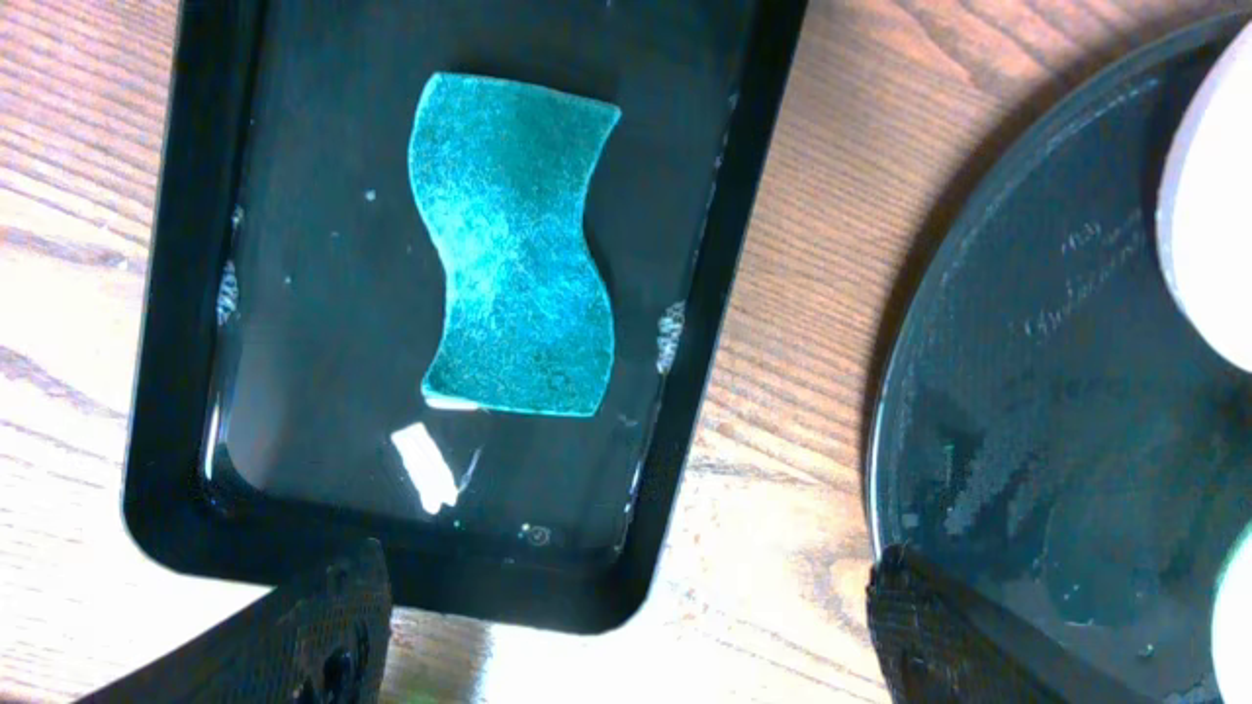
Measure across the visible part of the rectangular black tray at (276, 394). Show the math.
Physical span: about 19.0 cm
Edges: (153, 252), (720, 320)
Span in pixels = sqrt((720 - 153)^2 + (320 - 252)^2) = 571 px
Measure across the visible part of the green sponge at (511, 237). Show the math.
Physical span: about 11.4 cm
Edges: (507, 410), (515, 82)
Span in pixels = sqrt((515 - 507)^2 + (410 - 82)^2) = 328 px
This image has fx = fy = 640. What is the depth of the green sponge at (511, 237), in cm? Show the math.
Depth = focal length * physical span / span in pixels = 640 * 11.4 / 328 = 22.2 cm
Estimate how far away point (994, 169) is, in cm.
25.5
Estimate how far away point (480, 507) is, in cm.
26.7
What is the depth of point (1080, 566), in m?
0.307
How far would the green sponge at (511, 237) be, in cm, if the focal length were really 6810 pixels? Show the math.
Depth = focal length * physical span / span in pixels = 6810 * 11.4 / 328 = 236.7 cm
